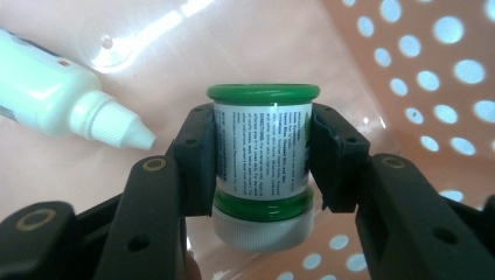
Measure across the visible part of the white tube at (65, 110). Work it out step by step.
Physical size ≈ 2.9 cm
Endpoints: (54, 135), (85, 68)
Size in the image = sqrt((85 - 54)^2 + (135 - 68)^2) = 74 px
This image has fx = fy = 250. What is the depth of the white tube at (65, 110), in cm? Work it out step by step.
Depth = focal length * physical size / size in the image = 250 * 2.9 / 74 = 9.8 cm
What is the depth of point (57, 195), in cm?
12.2
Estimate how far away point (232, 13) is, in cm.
12.1
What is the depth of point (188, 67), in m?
0.12
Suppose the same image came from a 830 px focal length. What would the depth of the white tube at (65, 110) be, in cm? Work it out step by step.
Depth = focal length * physical size / size in the image = 830 * 2.9 / 74 = 32.5 cm
